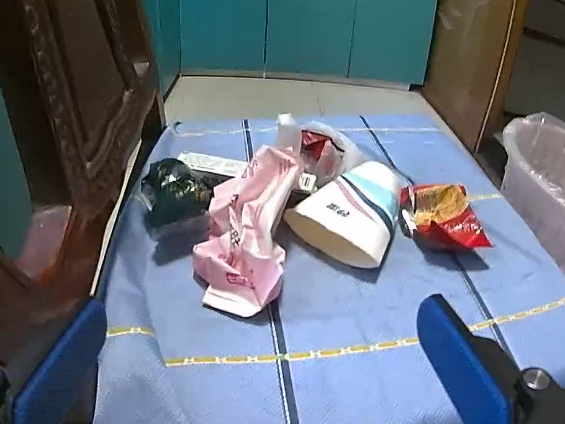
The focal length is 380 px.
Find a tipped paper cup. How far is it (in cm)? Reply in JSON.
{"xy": [347, 214], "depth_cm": 30.2}
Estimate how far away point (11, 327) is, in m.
0.123
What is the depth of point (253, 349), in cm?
23.8
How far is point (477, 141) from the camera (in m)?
1.364
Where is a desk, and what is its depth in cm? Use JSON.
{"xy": [338, 388], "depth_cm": 21.4}
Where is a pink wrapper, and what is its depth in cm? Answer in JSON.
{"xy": [241, 242], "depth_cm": 25.8}
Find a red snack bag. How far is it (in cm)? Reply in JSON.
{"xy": [446, 217], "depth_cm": 31.4}
